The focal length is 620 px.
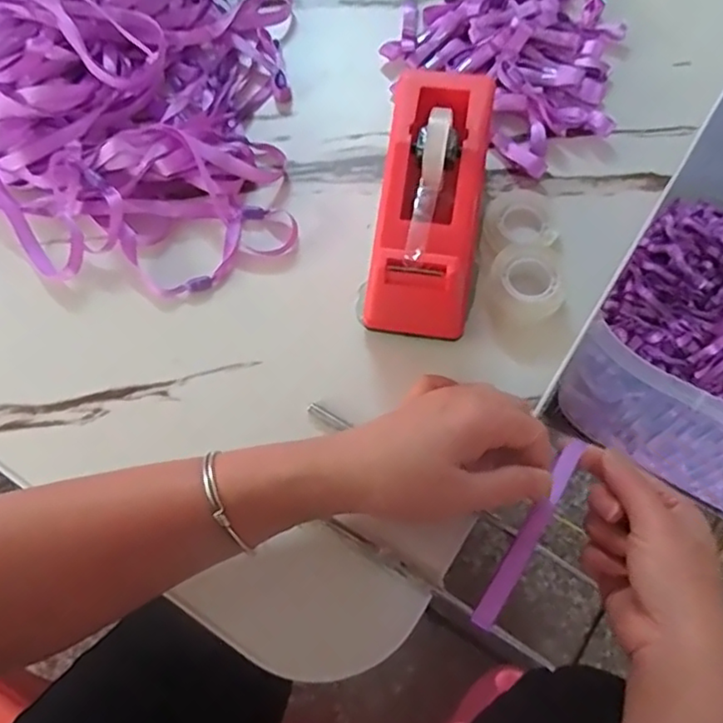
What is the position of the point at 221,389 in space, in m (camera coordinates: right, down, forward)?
(-0.085, 0.018, 0.378)

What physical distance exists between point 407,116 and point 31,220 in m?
0.265

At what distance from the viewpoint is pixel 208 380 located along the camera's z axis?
0.381 meters

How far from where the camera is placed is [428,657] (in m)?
0.974

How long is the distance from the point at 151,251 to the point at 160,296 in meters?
0.035

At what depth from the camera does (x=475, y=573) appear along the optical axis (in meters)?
1.033

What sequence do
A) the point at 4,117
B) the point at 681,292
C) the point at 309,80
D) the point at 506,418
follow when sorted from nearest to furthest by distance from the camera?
the point at 506,418, the point at 4,117, the point at 309,80, the point at 681,292

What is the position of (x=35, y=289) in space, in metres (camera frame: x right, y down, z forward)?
(-0.212, -0.046, 0.410)

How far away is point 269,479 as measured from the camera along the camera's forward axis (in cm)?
27.6

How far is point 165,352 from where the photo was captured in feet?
1.267

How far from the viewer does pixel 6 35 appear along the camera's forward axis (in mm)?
451

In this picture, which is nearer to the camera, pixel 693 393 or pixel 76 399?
pixel 76 399

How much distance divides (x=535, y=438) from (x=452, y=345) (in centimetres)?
9.0

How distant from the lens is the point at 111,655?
49.3cm

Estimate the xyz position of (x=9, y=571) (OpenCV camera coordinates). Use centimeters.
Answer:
(-14.4, 8.6, 25.3)

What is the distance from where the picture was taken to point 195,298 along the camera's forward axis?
0.405 m

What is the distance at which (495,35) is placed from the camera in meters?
0.462

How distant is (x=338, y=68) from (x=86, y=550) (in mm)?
392

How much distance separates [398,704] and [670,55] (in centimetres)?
92.0

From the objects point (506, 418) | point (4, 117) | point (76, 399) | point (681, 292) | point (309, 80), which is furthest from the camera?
point (681, 292)

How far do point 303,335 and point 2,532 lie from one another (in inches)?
7.61

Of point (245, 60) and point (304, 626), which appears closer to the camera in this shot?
point (304, 626)

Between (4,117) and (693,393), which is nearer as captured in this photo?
(4,117)
